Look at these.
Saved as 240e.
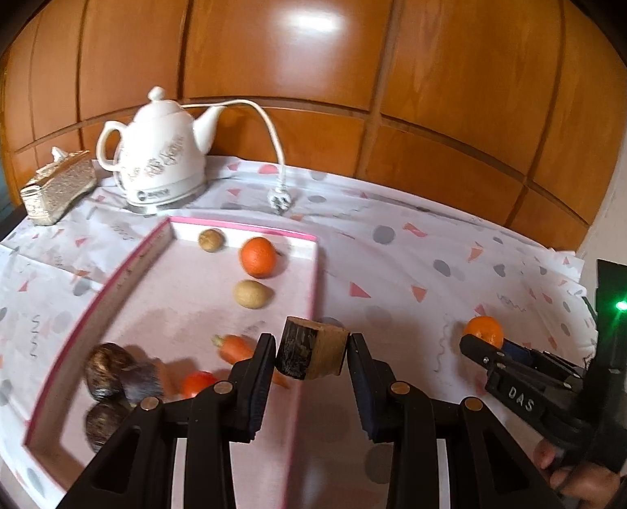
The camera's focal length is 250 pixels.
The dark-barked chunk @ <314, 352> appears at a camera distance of 10 centimetres.
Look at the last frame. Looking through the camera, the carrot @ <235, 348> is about 16 centimetres away.
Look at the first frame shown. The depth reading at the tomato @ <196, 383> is 13 centimetres.
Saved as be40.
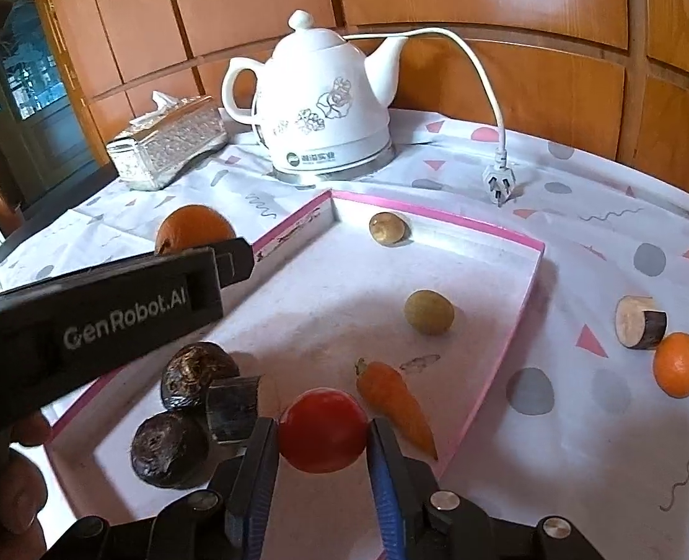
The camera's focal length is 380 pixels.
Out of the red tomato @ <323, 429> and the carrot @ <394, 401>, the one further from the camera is the carrot.
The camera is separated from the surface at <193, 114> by 53 centimetres.
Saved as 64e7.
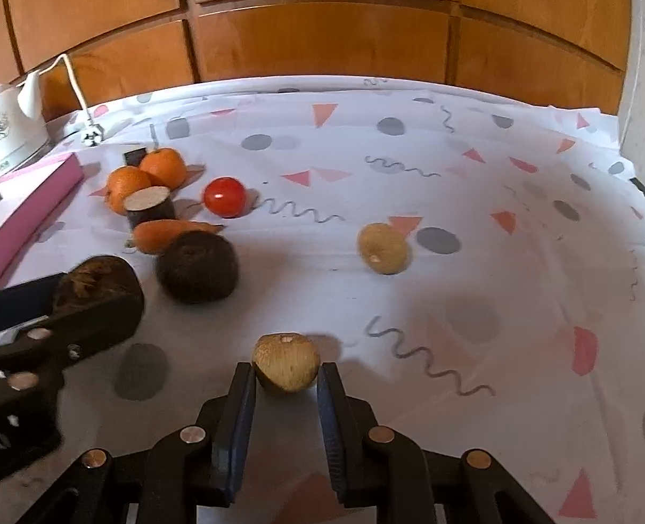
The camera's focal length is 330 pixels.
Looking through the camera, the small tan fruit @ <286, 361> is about 12 centimetres away.
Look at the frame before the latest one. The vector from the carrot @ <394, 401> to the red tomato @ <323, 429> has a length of 7 centimetres.
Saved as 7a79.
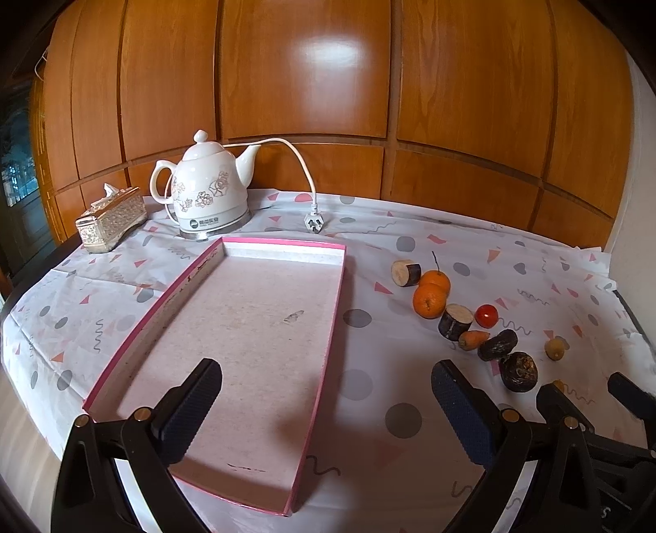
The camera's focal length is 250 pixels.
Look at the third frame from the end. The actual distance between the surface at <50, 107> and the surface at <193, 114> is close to 378 centimetres.
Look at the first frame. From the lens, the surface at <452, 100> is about 34 centimetres away.
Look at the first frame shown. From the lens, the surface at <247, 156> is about 45 centimetres away.
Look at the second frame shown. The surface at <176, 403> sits 18 centimetres from the camera.
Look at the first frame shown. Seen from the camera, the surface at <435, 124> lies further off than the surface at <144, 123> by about 11 centimetres.
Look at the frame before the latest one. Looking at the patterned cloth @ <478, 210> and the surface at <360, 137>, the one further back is the surface at <360, 137>.
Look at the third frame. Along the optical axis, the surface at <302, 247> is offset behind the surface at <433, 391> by 7 centimetres.
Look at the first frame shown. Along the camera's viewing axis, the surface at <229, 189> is 40 centimetres out.
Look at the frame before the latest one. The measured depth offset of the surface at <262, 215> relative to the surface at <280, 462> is 12 centimetres.
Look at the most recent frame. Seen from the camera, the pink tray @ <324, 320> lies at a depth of 25 centimetres.
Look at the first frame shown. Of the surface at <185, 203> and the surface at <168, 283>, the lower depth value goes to the surface at <168, 283>.
